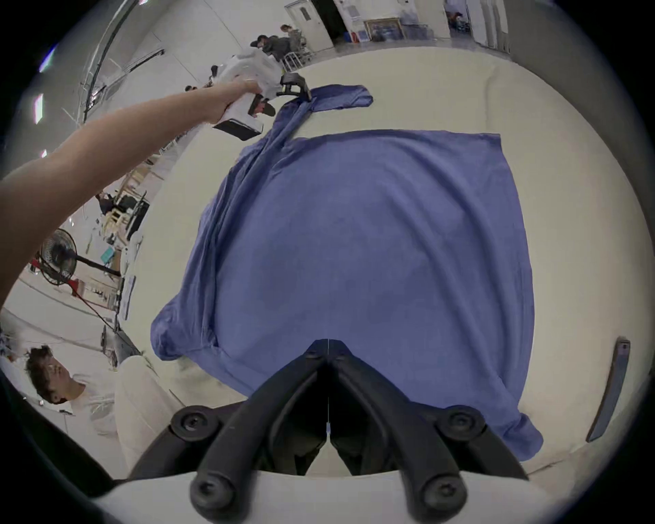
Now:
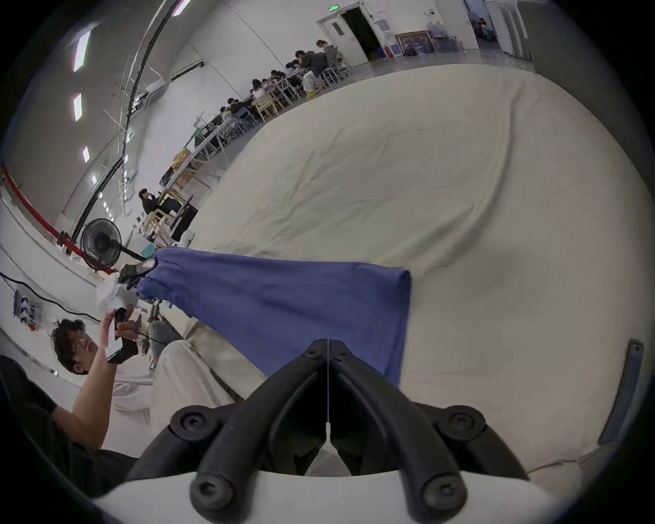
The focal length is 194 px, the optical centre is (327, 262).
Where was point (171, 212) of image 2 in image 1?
[128, 210]
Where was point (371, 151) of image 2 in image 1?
[321, 130]
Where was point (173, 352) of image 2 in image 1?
[131, 372]
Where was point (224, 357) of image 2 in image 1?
[177, 376]
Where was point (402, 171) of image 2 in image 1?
[356, 151]
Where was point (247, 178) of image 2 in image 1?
[192, 170]
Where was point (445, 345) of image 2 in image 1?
[411, 367]
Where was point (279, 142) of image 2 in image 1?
hidden
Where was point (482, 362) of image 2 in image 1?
[457, 383]
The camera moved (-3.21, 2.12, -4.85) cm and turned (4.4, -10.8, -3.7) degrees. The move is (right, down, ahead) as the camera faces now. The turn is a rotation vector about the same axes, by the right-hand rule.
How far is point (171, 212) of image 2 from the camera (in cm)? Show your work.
In image 1: (128, 210)
Lens distortion: too large to triangulate
Depth by eye ≈ 346.7 cm
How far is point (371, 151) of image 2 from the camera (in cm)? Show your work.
In image 1: (321, 130)
Lens distortion: too large to triangulate
Depth by eye ≈ 38.4 cm
